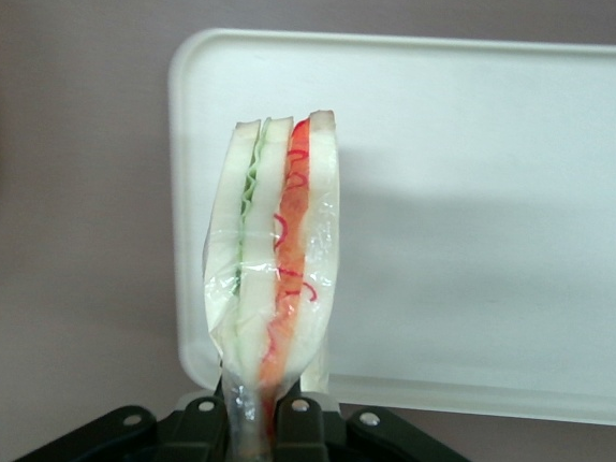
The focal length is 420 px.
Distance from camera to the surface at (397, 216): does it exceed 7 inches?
Yes

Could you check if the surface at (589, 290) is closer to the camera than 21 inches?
Yes

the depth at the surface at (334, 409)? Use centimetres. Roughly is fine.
Maybe 12 centimetres.

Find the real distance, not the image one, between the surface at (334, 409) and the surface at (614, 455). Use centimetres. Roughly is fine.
That's roughly 35 centimetres.

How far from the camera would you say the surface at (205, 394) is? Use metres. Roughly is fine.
About 0.12 metres from the camera.

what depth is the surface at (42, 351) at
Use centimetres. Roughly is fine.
34 centimetres from the camera.

